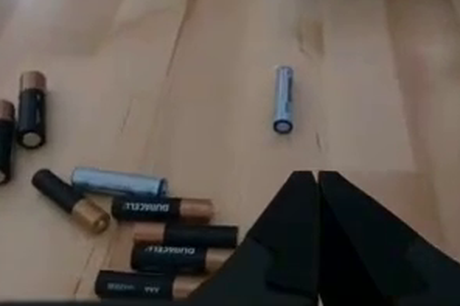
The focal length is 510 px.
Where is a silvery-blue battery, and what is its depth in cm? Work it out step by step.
Location: (109, 182)
Edge pixels: (72, 178), (166, 190)
Size in the image = √((166 - 72)² + (190 - 178)²) = 95 px
Actual size ≈ 4.3 cm
Distance from the camera = focal length × actual size / size in the image = 510 × 4.3 / 95 = 23.1 cm
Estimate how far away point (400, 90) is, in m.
0.281
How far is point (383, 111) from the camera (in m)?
0.269
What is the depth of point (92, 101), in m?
0.277
